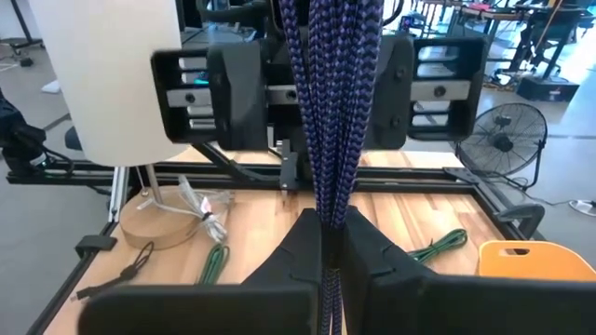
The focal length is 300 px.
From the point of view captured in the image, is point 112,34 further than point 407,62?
Yes

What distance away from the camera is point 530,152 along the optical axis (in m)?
2.102

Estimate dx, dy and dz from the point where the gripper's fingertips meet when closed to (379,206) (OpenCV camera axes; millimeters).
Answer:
(163, 59, 517)

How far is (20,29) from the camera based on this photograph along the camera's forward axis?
15.077ft

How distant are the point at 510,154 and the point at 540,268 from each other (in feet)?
6.678

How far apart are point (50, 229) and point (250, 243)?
1.751 m

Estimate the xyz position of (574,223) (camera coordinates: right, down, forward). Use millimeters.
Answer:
(1737, 342, 1863)

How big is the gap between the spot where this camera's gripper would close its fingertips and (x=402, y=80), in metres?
0.090

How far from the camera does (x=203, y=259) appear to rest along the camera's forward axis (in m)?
0.495

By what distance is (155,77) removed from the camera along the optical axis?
178mm

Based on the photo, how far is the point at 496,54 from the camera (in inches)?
183.48

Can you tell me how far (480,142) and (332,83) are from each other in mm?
2464

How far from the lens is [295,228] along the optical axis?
0.086 metres

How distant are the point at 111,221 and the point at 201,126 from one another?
18.63 inches

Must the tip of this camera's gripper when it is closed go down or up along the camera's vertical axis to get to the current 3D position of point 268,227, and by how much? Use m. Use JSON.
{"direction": "down", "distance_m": 0.091}

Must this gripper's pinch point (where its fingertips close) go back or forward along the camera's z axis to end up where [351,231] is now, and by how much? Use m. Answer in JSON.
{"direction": "back", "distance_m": 0.025}

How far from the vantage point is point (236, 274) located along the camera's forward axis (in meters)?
0.474

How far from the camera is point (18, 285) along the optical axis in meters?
1.382

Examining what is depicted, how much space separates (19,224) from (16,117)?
62.15 inches

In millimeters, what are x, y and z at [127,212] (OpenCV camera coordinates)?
(-303, 78, 537)

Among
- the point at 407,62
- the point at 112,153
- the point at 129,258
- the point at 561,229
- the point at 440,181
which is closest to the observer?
the point at 407,62

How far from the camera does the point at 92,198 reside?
1908mm

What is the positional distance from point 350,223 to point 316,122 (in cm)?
3.2

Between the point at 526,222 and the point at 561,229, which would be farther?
the point at 561,229

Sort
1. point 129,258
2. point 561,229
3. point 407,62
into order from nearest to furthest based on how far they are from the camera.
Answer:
1. point 407,62
2. point 129,258
3. point 561,229

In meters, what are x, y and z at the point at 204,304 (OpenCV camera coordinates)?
(-0.011, 0.016, 0.035)
